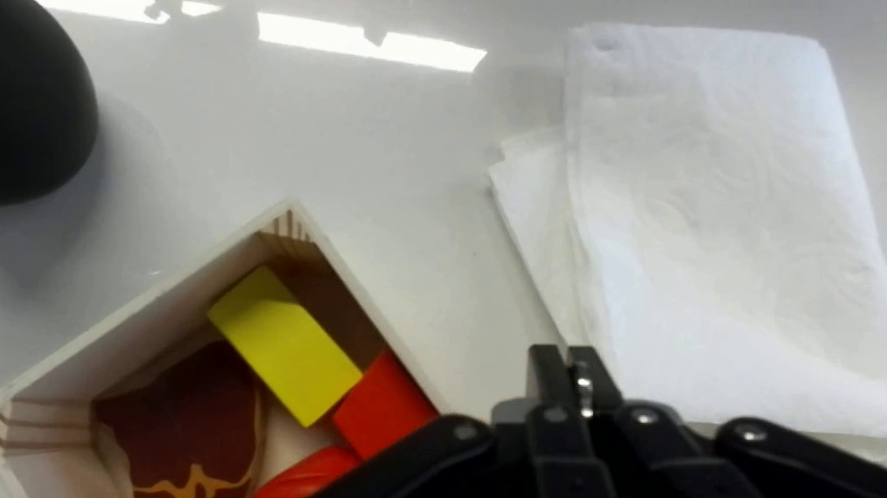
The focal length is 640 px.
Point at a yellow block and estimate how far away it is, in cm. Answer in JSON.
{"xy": [301, 363], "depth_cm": 24.4}
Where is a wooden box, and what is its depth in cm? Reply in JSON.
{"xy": [37, 431], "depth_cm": 22.7}
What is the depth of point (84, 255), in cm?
28.0
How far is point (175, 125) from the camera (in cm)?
29.0
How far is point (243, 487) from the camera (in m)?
0.256
